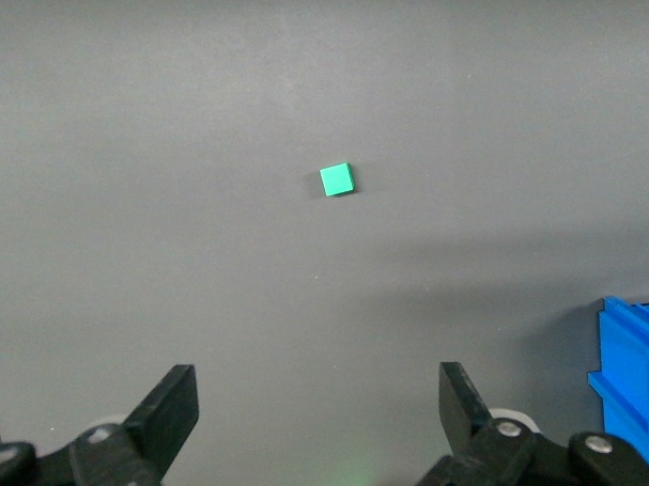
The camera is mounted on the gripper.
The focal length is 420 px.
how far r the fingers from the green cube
Approx. 15.5 in.
